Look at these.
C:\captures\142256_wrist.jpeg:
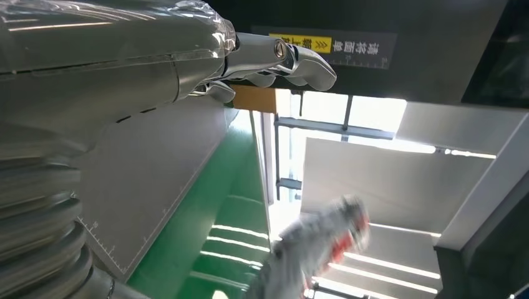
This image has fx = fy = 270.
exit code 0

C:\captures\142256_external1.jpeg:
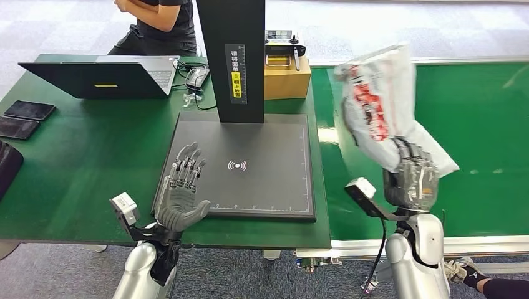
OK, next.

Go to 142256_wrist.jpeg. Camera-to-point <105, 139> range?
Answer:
Maybe 10.9 inches.
